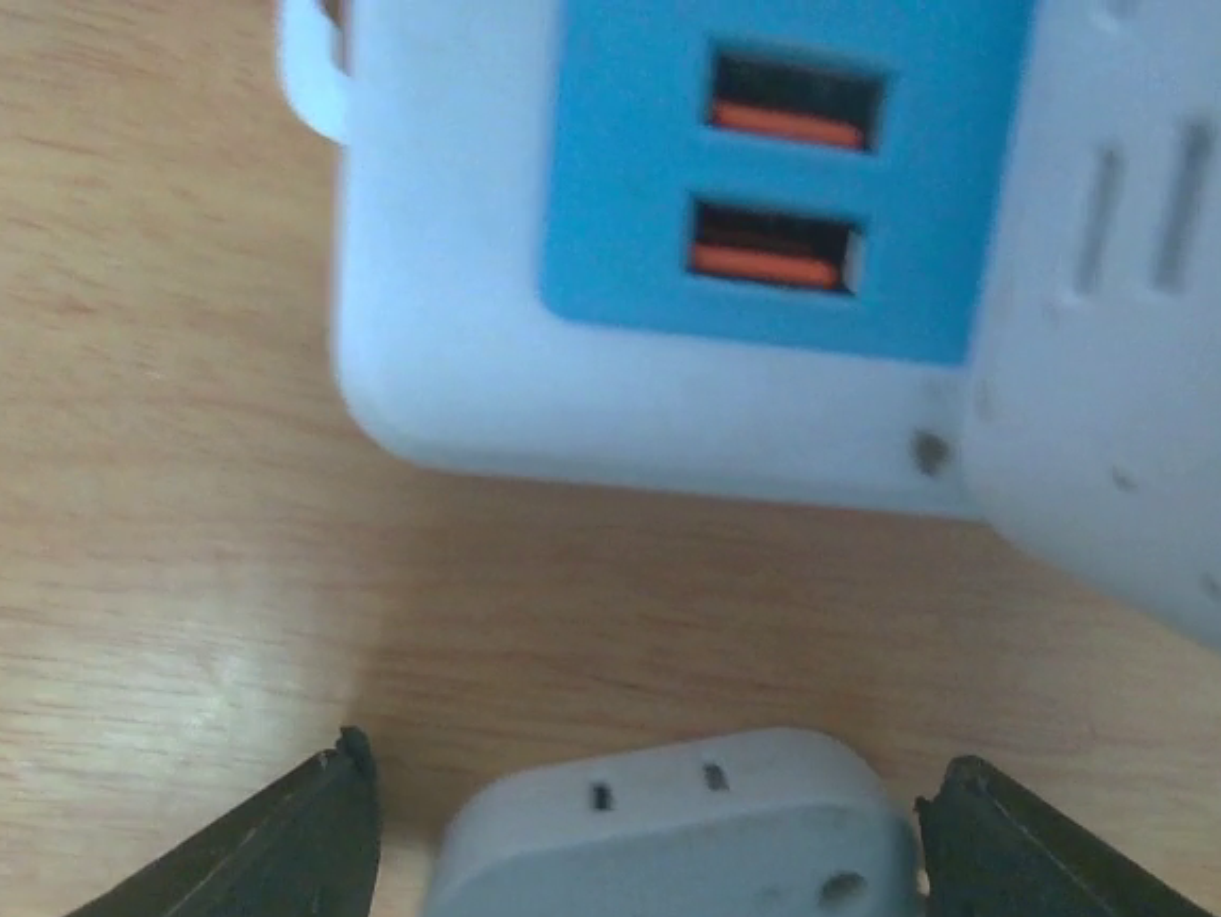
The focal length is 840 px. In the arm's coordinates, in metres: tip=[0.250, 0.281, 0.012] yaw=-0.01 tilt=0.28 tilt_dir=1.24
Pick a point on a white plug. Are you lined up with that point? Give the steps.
White plug: pixel (722, 877)
Going straight down, the gripper lands at: (652, 801)
Gap right in the picture ≈ 0.006 m
Gap up in the picture ≈ -0.004 m
Picture right, in the arm's axes = (cos(yaw), sin(yaw)) = (cos(-0.01), sin(-0.01)) = (1.000, -0.010)
Picture up, in the arm's axes = (-sin(yaw), cos(yaw)) = (0.010, 1.000)
Move = gap right * picture right + gap up * picture up = 0.006 * (1.000, -0.010) + (-0.004) * (0.010, 1.000) = (0.006, -0.004) m
Target = tip + move = (0.250, 0.281) + (0.006, -0.004) = (0.256, 0.277) m
Length of the move = sqrt(0.006^2 + (-0.004)^2) = 0.007 m
Lined up (within 0.02 m)? 0.007 < 0.02, so yes
